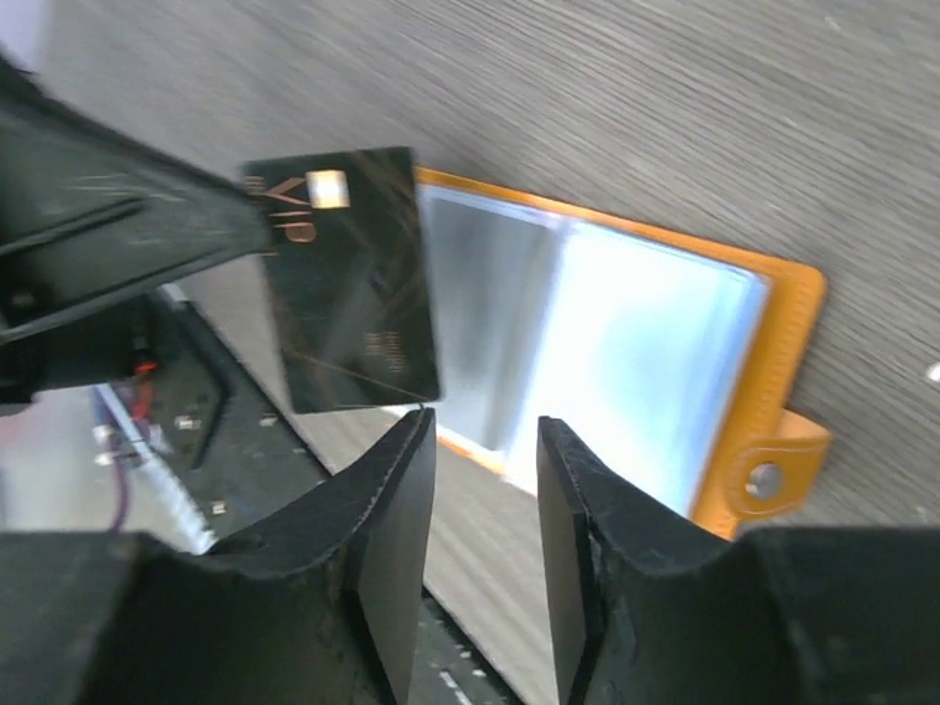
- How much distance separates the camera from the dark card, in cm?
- 19.8 cm
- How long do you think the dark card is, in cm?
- 8.1 cm
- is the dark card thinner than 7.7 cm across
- Yes
